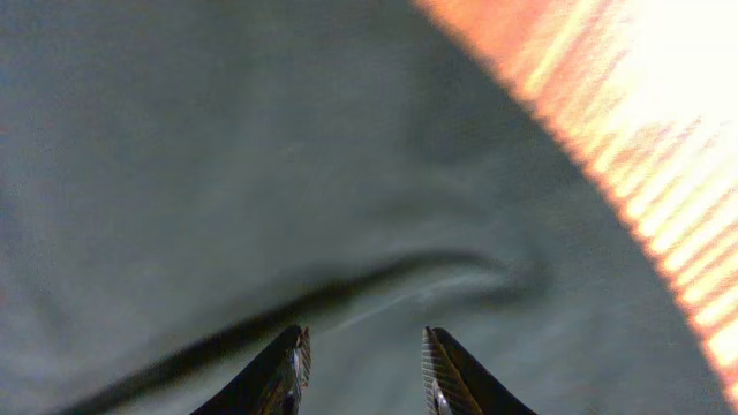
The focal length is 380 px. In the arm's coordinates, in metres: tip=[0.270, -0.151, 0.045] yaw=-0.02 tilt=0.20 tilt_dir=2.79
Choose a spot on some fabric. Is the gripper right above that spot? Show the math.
Fabric: at (290, 173)
Where the gripper would land: (393, 245)
Offset right in the image ≈ -0.041 m
Offset up in the image ≈ 0.027 m
Image right, in the arm's axes = (cos(yaw), sin(yaw)) = (cos(-0.02), sin(-0.02)) = (1.000, -0.020)
Image up, in the arm's axes = (-sin(yaw), cos(yaw)) = (0.020, 1.000)
Move = offset right × image right + offset up × image up = -0.041 × (1.000, -0.020) + 0.027 × (0.020, 1.000) = (-0.040, 0.028) m
Target = tip + move = (0.270, -0.151) + (-0.040, 0.028) = (0.230, -0.123) m
Length of the move = √((-0.040)² + 0.028²) = 0.049 m
Lined up (within 0.02 m)? 0.049 ≥ 0.02, so no
